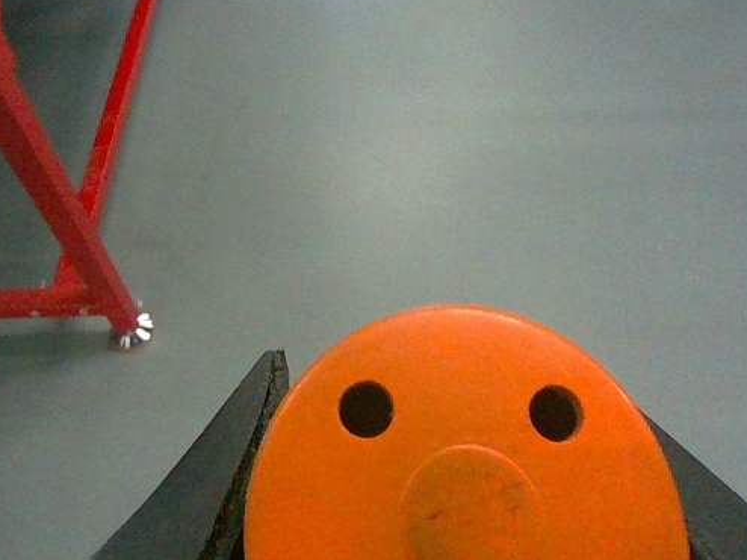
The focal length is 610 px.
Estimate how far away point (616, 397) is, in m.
0.068
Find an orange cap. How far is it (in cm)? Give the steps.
Location: (455, 448)
Edges: (262, 447), (658, 447)
Size in pixels = 658 − 262 = 396 px
Physical size ≈ 4.5 cm
Depth = focal length × physical size ÷ size in pixels = 610 × 4.5 ÷ 396 = 6.9 cm
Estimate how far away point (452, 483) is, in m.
0.062
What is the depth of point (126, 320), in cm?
109.5
